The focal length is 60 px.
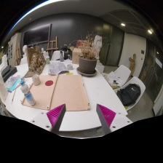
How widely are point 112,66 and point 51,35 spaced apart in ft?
12.413

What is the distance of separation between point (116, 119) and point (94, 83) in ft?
1.970

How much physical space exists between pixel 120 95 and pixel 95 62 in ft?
2.084

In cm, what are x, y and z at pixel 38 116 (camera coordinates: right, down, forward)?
(-7.3, 6.0, 7.4)

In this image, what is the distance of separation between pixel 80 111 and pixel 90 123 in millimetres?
116

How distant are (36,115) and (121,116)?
474mm

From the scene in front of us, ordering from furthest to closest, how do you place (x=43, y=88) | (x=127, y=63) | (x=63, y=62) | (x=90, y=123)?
1. (x=127, y=63)
2. (x=63, y=62)
3. (x=43, y=88)
4. (x=90, y=123)

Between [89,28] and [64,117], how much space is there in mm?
3095

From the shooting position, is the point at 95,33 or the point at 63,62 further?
the point at 95,33

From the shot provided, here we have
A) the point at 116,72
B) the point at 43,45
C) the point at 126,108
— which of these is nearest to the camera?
the point at 126,108

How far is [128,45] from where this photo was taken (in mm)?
2489

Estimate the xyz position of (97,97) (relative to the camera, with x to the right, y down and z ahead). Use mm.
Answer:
(136, 136, 518)

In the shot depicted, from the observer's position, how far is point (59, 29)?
1.783 metres

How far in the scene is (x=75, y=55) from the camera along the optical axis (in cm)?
101.4

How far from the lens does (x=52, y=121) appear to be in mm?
78

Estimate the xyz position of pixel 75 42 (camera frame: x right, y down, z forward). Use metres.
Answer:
(-0.277, -1.622, 2.311)

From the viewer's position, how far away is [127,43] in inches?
97.44

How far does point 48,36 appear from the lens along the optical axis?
177.5 centimetres

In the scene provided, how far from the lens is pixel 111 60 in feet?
10.963

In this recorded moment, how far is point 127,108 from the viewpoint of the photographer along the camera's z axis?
70.8 cm

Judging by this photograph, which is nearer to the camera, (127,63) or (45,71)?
(45,71)

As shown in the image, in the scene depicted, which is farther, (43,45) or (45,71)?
(43,45)

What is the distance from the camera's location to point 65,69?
0.837 m
